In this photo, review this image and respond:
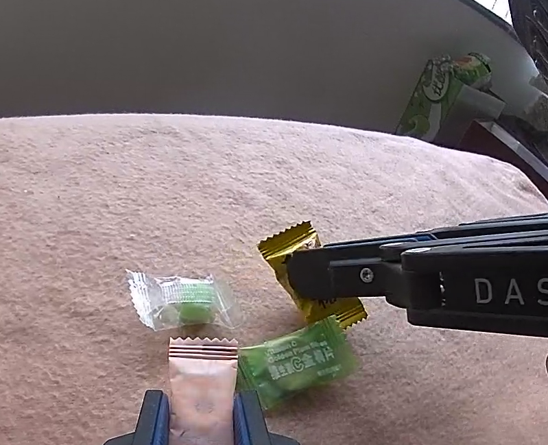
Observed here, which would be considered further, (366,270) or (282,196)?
(282,196)

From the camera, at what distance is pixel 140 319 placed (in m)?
0.146

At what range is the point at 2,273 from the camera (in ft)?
0.456

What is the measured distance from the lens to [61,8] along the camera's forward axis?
521mm

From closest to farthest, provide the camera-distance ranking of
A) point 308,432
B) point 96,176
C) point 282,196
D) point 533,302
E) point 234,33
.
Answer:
1. point 533,302
2. point 308,432
3. point 96,176
4. point 282,196
5. point 234,33

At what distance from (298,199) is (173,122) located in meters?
0.095

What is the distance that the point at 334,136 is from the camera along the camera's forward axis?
1.049 feet

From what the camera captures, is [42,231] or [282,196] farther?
[282,196]

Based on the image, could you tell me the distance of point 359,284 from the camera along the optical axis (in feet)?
0.446

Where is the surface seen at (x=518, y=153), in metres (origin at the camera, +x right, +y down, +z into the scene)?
(0.520, -0.163, 0.780)

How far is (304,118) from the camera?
86.2 centimetres

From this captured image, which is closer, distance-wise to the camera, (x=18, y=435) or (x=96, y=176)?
(x=18, y=435)

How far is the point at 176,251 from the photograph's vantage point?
0.178 m

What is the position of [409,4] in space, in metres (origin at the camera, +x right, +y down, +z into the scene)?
(0.292, -0.454, 0.760)

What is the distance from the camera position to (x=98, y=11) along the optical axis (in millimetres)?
552

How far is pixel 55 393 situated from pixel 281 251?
0.334 ft

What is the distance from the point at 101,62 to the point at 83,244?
554mm

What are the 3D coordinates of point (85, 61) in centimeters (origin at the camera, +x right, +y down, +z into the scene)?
(-28.5, -26.9, 59.3)

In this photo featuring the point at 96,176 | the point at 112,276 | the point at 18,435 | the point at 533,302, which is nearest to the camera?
the point at 533,302

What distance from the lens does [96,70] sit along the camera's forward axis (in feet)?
2.011

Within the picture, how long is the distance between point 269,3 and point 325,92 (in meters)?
0.233

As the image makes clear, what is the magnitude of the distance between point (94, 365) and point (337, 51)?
783 millimetres
